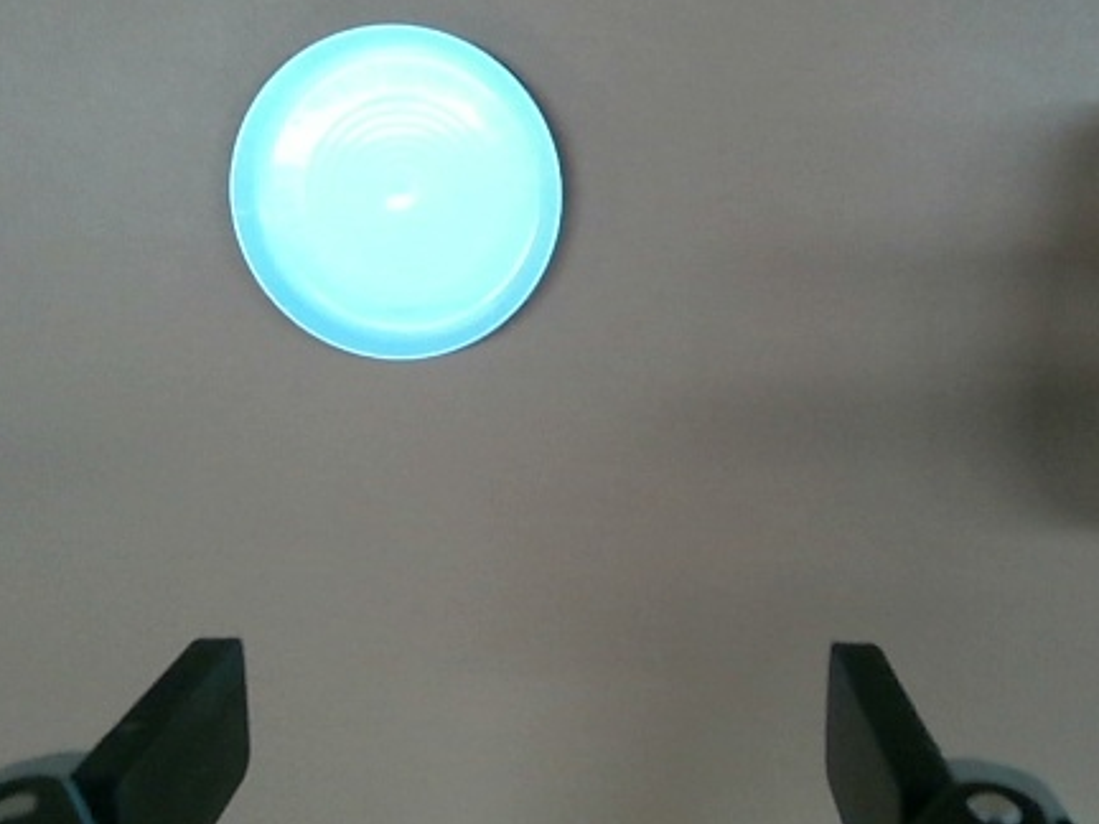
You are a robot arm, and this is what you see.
1. Planning a pinch grasp: is the blue plate narrower than the 9.1 cm finger gap?
no
2. What depth does the camera see the blue plate at? No need to be exact. Tell me briefly.
From the lens, the blue plate is about 56 cm away.
